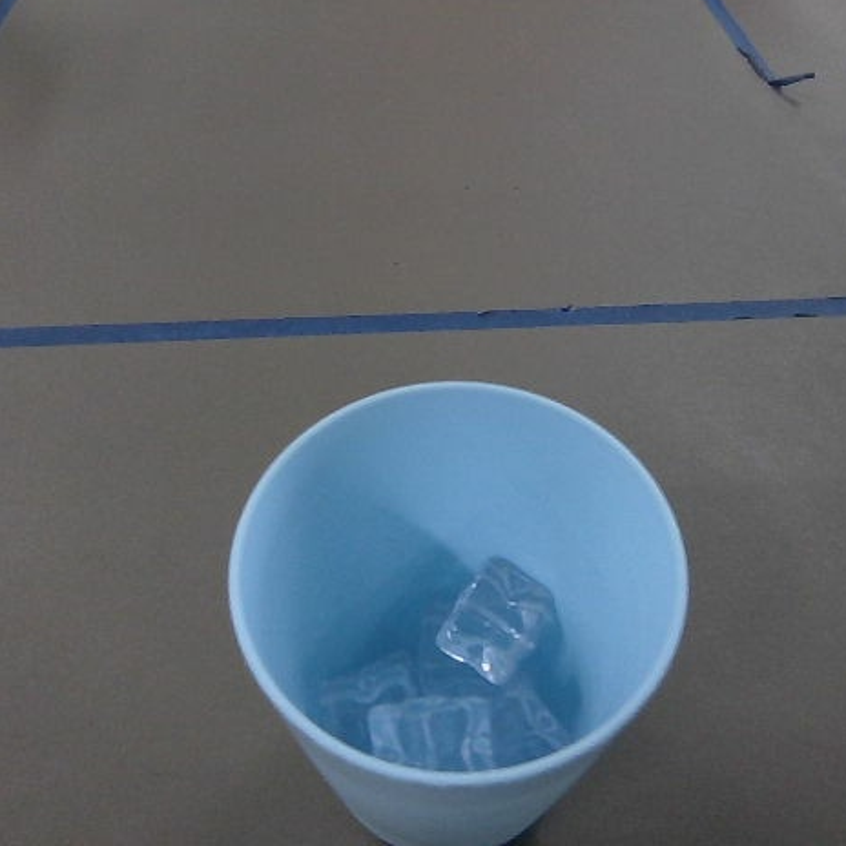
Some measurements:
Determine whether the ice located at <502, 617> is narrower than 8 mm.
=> No
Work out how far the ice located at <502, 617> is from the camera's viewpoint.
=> 0.188 m
